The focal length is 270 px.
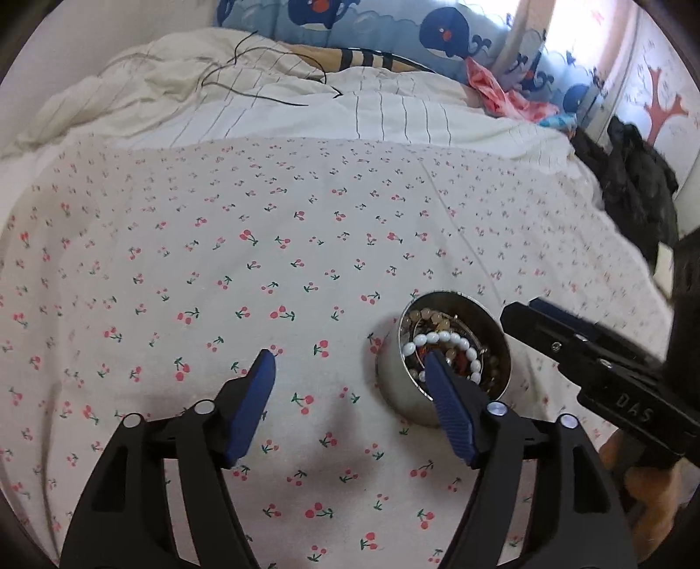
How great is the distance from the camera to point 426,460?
6.34 inches

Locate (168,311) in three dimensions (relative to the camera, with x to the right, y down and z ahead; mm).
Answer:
(-146, 22, 185)

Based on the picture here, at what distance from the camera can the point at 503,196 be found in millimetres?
395

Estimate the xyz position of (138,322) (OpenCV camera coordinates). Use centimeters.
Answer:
(-17.2, 3.1, 17.2)

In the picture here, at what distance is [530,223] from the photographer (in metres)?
0.352

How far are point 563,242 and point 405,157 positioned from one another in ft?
1.012

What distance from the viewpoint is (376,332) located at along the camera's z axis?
0.717 feet

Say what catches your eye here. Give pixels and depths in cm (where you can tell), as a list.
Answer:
- rumpled striped duvet (228, 101): 46.4 cm
- round metal tin (396, 396): 17.5 cm
- cherry-print sheet (262, 244): 24.6 cm
- dark garment (630, 184)
- white bead bracelet (446, 338)
- thin black cable (255, 96)

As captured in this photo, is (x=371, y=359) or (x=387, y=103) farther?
(x=387, y=103)

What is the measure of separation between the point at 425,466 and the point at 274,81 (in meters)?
0.787

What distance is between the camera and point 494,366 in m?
0.185

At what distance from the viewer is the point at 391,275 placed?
259mm

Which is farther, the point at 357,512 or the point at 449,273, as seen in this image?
the point at 449,273

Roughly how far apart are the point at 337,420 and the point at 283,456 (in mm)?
46

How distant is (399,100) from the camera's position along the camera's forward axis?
505mm

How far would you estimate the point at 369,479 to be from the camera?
0.485 feet

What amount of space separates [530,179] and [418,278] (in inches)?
17.08

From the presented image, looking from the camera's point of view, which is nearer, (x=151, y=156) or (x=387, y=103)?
(x=151, y=156)
